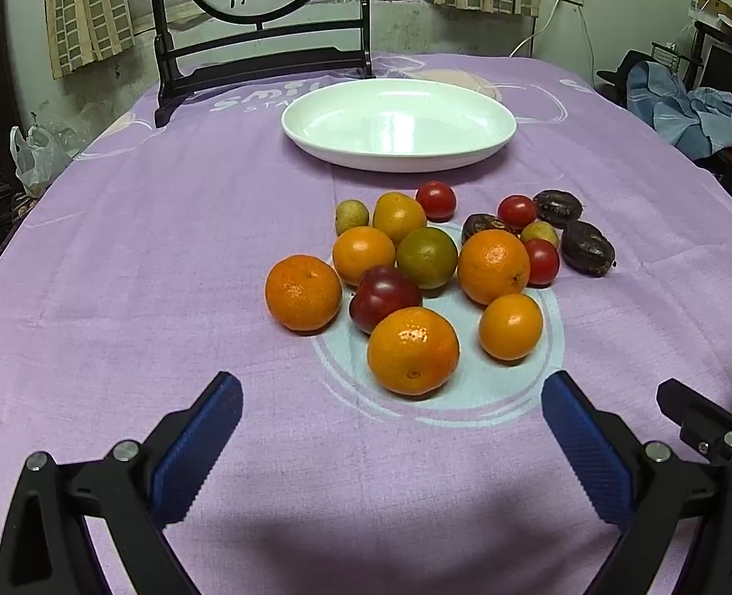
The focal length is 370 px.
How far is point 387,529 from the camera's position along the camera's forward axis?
0.451 feet

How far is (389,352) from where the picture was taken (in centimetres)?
16.3

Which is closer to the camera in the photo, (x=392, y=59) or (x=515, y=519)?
(x=515, y=519)

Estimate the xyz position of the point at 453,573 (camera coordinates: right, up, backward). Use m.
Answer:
(0.034, -0.118, -0.121)

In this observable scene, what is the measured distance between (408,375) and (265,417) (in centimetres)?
7.6

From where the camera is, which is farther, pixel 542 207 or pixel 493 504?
pixel 542 207

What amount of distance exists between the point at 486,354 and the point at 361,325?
0.072 meters

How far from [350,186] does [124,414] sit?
25.0 centimetres

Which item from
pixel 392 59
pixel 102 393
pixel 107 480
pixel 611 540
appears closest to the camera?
pixel 107 480

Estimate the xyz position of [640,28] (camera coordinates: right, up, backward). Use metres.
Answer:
(1.074, 1.045, -0.847)

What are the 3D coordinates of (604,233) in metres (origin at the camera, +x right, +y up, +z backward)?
(0.201, 0.051, -0.262)

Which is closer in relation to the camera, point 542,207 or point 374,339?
point 374,339

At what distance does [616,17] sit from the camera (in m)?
0.847

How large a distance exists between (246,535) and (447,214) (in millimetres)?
248

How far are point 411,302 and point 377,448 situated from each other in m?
0.077

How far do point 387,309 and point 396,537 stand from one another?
11.2 cm

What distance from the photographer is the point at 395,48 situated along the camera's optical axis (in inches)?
39.68

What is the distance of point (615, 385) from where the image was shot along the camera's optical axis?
17.3cm

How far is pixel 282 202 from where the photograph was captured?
300 mm

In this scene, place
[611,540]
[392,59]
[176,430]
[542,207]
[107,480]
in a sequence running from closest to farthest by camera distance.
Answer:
[107,480], [176,430], [611,540], [542,207], [392,59]

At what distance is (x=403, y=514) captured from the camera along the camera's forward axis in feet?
0.464

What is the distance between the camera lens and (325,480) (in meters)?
0.155

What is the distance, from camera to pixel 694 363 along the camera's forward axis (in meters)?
0.169
